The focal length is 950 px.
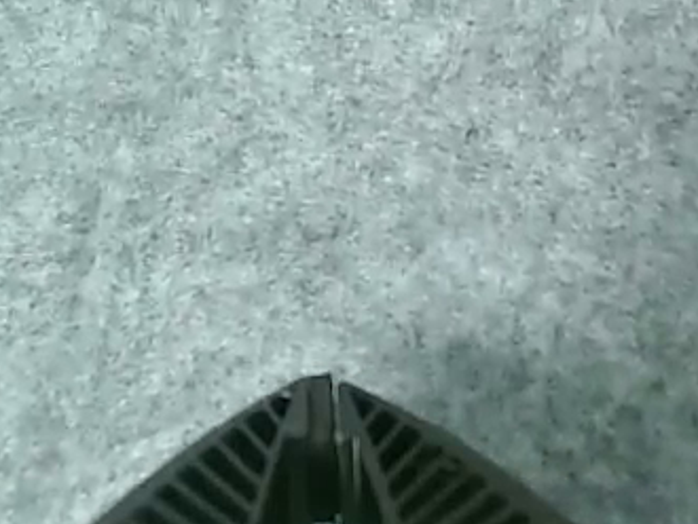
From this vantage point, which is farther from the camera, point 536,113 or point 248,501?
point 536,113

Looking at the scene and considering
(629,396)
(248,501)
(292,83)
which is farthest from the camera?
(292,83)

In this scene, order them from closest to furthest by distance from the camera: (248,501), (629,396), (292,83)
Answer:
(248,501) < (629,396) < (292,83)

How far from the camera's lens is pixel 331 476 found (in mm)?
120

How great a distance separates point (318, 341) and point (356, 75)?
51mm

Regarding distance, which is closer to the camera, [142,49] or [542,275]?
[542,275]

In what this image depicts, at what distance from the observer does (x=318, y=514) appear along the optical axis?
12.1 centimetres

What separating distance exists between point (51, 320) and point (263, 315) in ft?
0.12

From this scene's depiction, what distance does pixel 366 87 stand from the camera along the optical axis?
0.18m

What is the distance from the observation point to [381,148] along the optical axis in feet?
0.57

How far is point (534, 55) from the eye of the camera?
0.17 meters

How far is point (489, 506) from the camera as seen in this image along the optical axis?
102mm

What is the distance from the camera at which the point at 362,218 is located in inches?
6.70

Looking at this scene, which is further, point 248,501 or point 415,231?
point 415,231

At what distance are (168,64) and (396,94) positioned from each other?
44mm

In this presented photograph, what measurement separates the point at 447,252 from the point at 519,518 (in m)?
0.07

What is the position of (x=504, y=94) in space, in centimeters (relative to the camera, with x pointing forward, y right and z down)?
(17.4, 2.9, -3.1)

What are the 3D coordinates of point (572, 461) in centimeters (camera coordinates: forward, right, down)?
(15.4, 3.6, 3.2)

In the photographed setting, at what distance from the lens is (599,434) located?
0.15 meters

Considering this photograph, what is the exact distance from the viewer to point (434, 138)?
173 millimetres

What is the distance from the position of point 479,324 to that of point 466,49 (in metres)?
0.05

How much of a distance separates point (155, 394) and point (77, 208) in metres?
0.04

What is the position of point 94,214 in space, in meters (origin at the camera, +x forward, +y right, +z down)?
(0.176, -0.046, -0.009)
